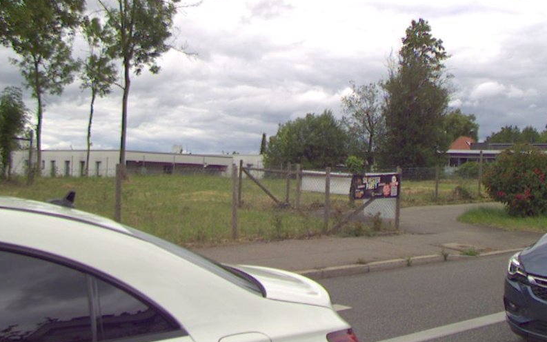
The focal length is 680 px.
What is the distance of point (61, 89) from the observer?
39.2 m

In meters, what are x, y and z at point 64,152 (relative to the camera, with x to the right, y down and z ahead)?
(-20.24, -1.71, 66.02)

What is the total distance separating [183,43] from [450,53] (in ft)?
132

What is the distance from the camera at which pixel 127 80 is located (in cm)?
3299

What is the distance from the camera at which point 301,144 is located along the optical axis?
55.2 meters

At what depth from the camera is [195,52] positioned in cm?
3428

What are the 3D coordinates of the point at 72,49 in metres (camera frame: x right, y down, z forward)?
(-11.52, -6.68, 38.93)

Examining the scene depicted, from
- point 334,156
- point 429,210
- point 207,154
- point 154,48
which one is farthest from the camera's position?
point 207,154

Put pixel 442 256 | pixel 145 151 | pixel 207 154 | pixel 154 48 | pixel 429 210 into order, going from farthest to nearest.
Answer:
pixel 207 154 > pixel 145 151 > pixel 154 48 > pixel 429 210 > pixel 442 256

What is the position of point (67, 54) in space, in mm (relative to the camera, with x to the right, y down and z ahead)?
(-11736, -6404, 38681)

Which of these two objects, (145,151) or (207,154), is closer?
(145,151)

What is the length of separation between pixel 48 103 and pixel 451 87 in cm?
3409

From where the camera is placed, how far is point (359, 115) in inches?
2421

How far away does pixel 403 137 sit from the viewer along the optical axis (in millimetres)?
59566

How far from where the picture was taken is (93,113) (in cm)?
4050

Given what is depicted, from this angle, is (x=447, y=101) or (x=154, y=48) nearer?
(x=154, y=48)

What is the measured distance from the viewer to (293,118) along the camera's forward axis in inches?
2219

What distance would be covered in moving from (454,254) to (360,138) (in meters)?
49.0

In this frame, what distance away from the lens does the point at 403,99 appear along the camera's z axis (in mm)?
59045

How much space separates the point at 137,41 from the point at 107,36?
9.30 m

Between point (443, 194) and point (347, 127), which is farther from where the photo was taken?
point (347, 127)

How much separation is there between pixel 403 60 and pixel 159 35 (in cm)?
3861

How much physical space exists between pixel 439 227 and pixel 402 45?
52164mm
